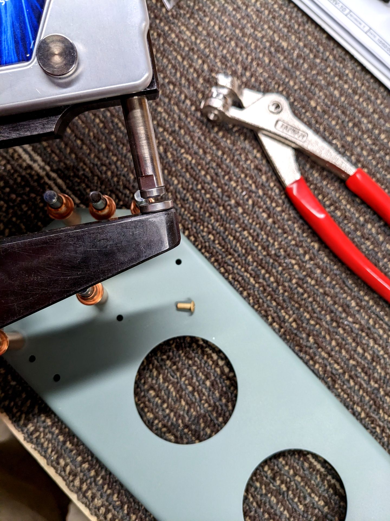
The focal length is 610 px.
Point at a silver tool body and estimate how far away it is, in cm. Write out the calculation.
Location: (273, 128)
Opposite edges: (211, 88), (347, 178)
Span in pixels = √((347 - 211)² + (178 - 88)²) = 163 px
Actual span ≈ 7.6 cm
Depth = focal length × actual span / span in pixels = 610 × 7.6 / 163 = 28.4 cm
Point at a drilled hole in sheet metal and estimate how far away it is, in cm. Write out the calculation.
Location: (185, 390)
Opposite edges: (178, 442), (193, 336)
Span in pixels = √((193 - 178)² + (442 - 336)²) = 107 px
Actual span ≈ 5.1 cm
Depth = focal length × actual span / span in pixels = 610 × 5.1 / 107 = 29.1 cm
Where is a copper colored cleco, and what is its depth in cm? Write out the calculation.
Location: (94, 296)
Opposite edges: (79, 301), (106, 292)
Span in pixels = √((106 - 79)² + (301 - 292)²) = 28 px
Actual span ≈ 1.3 cm
Depth = focal length × actual span / span in pixels = 610 × 1.3 / 28 = 28.3 cm
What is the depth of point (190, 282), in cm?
28.2
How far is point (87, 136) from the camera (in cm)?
29.9
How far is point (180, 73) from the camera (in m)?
0.302
